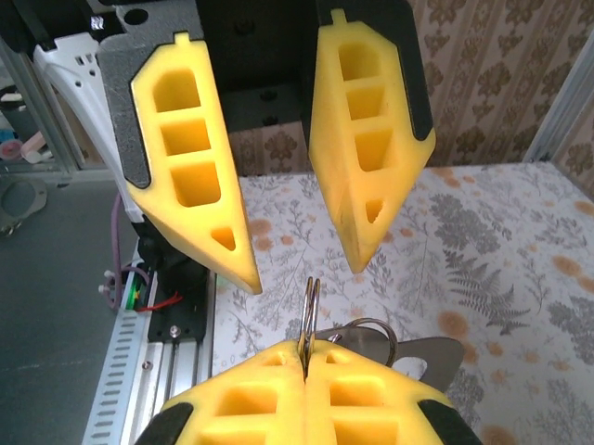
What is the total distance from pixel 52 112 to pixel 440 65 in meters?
0.719

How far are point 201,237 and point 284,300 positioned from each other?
43.7 centimetres

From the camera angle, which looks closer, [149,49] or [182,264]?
[149,49]

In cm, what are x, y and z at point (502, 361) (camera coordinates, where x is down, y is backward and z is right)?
(17.6, -45.3, 25.6)

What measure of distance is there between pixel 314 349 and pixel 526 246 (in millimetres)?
637

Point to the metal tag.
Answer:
(429, 357)

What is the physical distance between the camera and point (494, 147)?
0.831 meters

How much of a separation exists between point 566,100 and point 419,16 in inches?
15.36

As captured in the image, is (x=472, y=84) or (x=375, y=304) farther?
(x=472, y=84)

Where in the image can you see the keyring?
[309, 301]

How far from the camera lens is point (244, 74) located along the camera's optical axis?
0.421 feet

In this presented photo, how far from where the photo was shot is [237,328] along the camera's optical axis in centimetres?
47.8

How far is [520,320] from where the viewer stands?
1.628 feet

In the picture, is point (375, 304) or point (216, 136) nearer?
point (216, 136)

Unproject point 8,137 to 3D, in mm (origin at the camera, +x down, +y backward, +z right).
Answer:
(-179, -756, -614)

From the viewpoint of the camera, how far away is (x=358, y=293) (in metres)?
0.524

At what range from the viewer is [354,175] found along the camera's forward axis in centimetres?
9.3

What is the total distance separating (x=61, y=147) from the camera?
0.685m

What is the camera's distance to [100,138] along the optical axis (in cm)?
37.9
